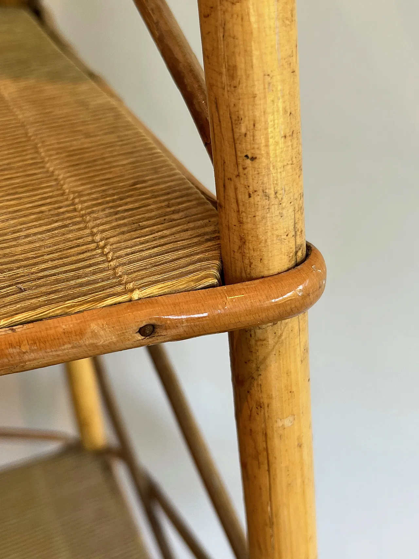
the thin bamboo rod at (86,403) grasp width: 3 centimeters.
